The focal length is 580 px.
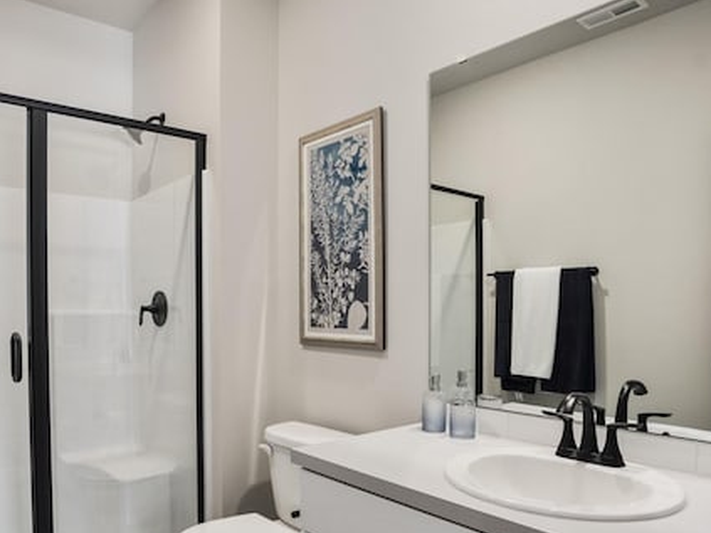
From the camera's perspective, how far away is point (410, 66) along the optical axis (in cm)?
190

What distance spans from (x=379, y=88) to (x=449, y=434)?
1.16 meters

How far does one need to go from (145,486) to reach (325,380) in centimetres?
87

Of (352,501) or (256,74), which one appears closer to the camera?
(352,501)

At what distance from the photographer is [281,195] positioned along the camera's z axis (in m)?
2.43

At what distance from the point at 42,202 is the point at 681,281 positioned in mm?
1986

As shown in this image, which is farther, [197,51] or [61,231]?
[197,51]

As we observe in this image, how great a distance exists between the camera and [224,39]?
2.30 meters

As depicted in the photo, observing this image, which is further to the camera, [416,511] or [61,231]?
[61,231]

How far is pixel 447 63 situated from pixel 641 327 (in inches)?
36.6

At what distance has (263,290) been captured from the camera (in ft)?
7.85

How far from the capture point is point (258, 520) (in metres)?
1.98

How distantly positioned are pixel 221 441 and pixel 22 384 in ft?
2.53

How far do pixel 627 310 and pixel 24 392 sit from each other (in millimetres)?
1962

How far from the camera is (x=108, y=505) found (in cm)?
217

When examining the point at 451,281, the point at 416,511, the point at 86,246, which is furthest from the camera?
the point at 86,246

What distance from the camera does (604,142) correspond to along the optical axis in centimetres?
148

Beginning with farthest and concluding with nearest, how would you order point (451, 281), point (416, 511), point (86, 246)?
point (86, 246), point (451, 281), point (416, 511)

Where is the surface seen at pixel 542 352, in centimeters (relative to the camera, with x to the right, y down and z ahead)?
(48, 22, 158)

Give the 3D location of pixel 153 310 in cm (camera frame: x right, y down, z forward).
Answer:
(-84, 18, 232)

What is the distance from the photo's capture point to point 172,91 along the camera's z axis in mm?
2642

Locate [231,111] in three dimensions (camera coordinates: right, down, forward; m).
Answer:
(-0.51, -0.63, 2.32)

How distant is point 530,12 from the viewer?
1.60 meters
